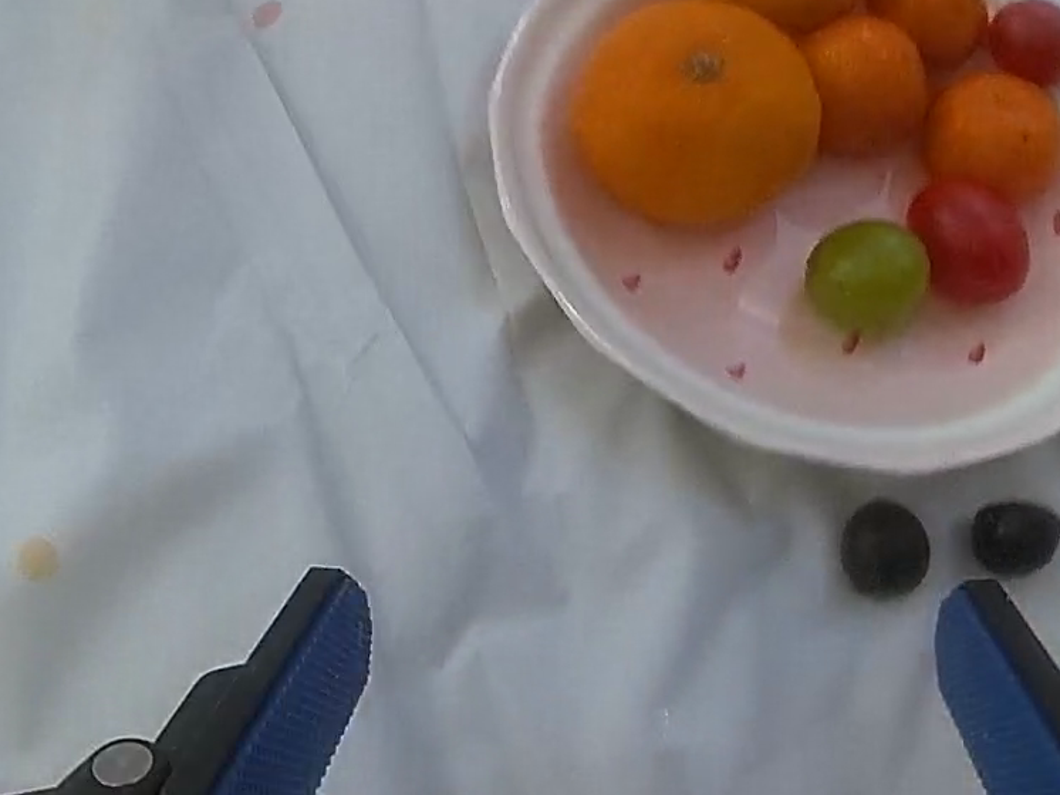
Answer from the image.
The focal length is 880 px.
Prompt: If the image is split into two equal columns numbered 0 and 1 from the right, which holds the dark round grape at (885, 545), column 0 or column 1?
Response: column 0

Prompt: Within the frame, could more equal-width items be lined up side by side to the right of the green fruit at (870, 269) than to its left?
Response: no

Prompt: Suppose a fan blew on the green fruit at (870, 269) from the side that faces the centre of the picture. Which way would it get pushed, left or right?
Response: right

